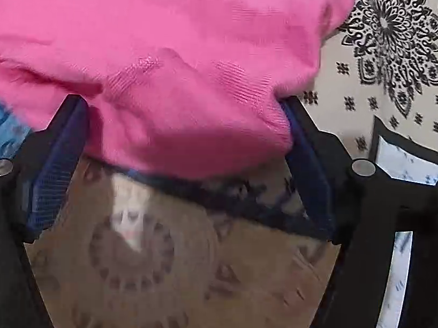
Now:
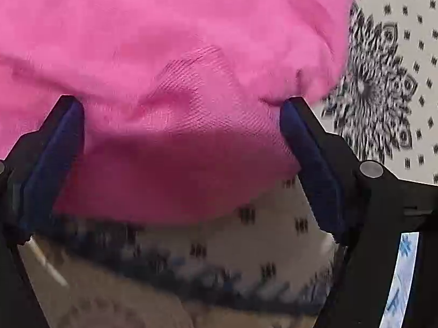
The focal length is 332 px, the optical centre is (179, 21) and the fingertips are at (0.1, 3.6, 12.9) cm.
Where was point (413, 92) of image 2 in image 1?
out of view
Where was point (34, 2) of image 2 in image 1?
out of view
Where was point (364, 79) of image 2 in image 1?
[387, 17]
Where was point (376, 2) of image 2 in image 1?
out of view
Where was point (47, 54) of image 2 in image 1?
[84, 8]
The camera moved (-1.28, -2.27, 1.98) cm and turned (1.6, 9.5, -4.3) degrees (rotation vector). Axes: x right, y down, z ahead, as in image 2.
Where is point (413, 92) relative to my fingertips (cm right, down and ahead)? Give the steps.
In image 1: out of view, so can't triangulate
Depth by eye ≈ 17.2 cm
Right of the camera ≈ 15.2 cm
Down from the camera ≈ 4.6 cm
Offset = (right, down, depth) - fingertips = (15.2, 4.6, 17.2) - (0.1, 3.6, 12.9) = (15.1, 1.0, 4.3) cm
Is that point where the fingertips would close? no
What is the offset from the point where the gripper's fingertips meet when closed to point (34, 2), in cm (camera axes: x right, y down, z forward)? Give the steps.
In image 1: out of view, so can't triangulate
Depth by eye ≈ 13.4 cm
Right of the camera ≈ -6.3 cm
Down from the camera ≈ -0.8 cm
Offset = (right, down, depth) - fingertips = (-6.3, -0.8, 13.4) - (0.1, 3.6, 12.9) = (-6.4, -4.4, 0.5) cm
Is that point where the fingertips would close? no
